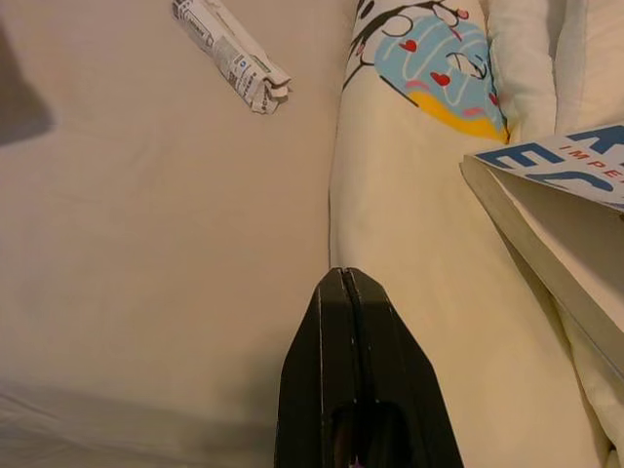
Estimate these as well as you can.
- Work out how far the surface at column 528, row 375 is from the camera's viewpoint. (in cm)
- 17.5cm
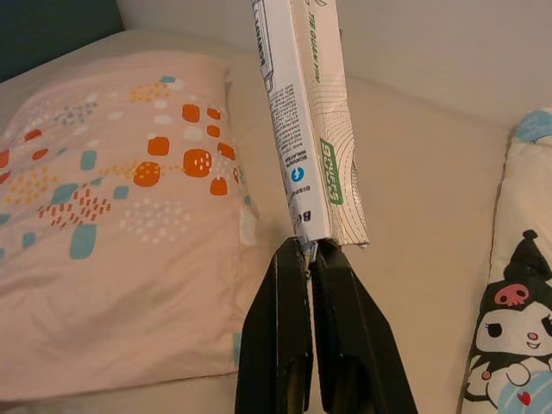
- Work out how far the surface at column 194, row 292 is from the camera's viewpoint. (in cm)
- 32.7cm
